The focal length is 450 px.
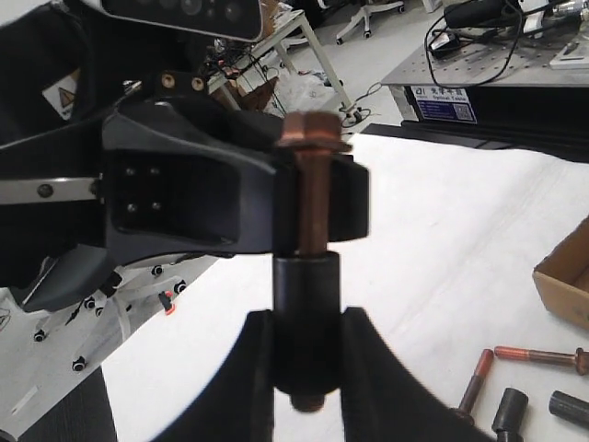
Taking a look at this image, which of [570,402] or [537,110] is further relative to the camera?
[537,110]

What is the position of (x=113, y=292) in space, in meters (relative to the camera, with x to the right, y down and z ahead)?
(-0.936, 0.455, 2.291)

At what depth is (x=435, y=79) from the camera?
0.724 m

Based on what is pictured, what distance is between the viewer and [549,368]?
339mm

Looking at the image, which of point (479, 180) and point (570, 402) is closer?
point (570, 402)

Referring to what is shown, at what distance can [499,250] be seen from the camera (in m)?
0.439

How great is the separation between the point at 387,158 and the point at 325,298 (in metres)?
0.613

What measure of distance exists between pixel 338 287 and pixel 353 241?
48.4 cm

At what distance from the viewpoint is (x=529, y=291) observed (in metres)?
0.391

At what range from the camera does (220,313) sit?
0.641 metres

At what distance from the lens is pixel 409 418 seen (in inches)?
2.74

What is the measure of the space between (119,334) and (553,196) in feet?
7.247

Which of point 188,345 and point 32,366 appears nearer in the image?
point 188,345

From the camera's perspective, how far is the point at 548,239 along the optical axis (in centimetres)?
41.6

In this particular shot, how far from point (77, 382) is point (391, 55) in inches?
105.42

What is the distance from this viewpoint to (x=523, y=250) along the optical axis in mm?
423

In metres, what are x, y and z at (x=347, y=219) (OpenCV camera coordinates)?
(0.012, 0.005, 0.119)
